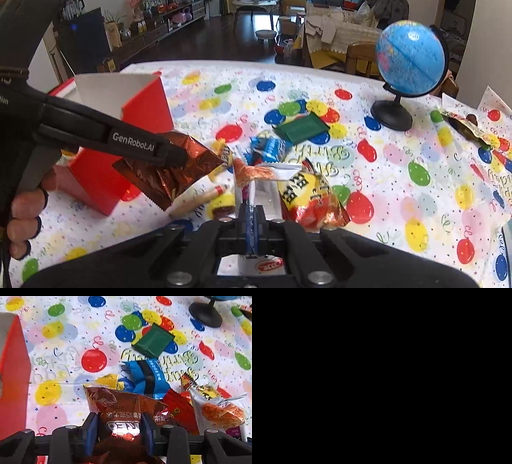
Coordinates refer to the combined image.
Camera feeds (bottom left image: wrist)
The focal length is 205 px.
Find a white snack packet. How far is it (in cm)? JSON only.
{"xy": [219, 412], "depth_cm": 15.6}
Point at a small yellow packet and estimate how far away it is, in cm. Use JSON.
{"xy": [107, 381], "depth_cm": 27.3}
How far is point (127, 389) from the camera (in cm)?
31.6
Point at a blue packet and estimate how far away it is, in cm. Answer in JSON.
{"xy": [145, 377], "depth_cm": 29.0}
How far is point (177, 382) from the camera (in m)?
0.340
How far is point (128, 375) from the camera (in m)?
0.332
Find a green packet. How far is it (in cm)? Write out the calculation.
Location: (154, 343)
Edges: (144, 333), (163, 351)
Apparent size = √((163 − 144)² + (351 − 333)²) = 26 px
Real size ≈ 5.0 cm
Depth = focal length × real size ÷ apparent size = 205 × 5.0 ÷ 26 = 39.4 cm
